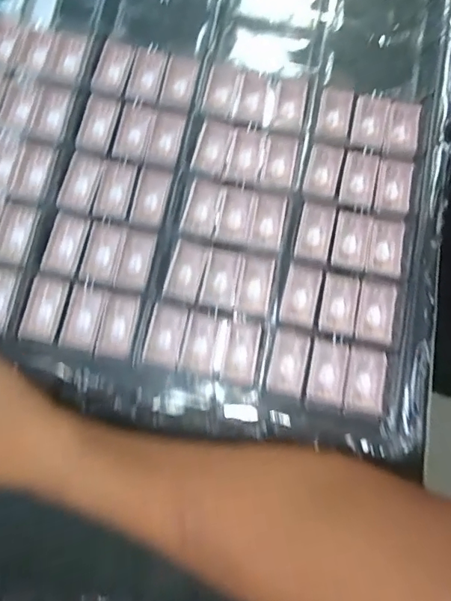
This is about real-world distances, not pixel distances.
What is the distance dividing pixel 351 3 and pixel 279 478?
1.059 ft

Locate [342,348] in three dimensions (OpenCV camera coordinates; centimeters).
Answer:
(7.4, 2.4, 31.2)

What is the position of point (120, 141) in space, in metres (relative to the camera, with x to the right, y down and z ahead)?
(-0.072, -0.112, 0.309)

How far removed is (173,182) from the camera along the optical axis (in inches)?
12.21

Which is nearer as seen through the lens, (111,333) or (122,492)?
(122,492)

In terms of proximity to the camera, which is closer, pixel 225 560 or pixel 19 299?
pixel 225 560

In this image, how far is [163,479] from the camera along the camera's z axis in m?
0.284

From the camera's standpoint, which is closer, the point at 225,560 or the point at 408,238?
the point at 225,560

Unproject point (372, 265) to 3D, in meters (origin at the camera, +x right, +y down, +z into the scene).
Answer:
(0.098, -0.028, 0.316)

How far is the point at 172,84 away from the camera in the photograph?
1.020 ft

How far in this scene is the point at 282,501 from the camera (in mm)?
279

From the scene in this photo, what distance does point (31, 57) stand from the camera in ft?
1.000

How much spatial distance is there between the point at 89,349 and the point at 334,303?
159 millimetres

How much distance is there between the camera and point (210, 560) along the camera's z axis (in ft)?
0.888

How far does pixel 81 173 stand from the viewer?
31.1 cm

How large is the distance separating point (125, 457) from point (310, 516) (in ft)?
0.332

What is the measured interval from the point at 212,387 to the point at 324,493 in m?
0.081

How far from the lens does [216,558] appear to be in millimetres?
271

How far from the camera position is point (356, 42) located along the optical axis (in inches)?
12.68

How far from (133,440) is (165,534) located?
5.0 cm

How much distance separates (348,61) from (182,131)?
0.143 meters
